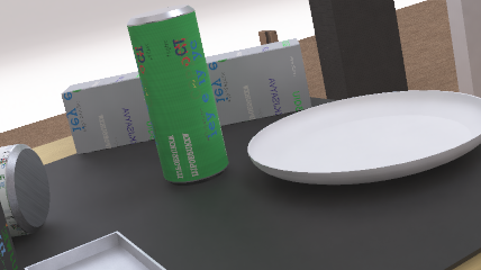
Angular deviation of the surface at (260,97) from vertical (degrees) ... 0 degrees
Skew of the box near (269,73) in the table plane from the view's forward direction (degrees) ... 86 degrees
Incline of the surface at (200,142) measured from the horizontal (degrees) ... 90 degrees
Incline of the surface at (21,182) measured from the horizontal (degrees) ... 90 degrees
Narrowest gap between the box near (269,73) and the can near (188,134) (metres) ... 0.105 m
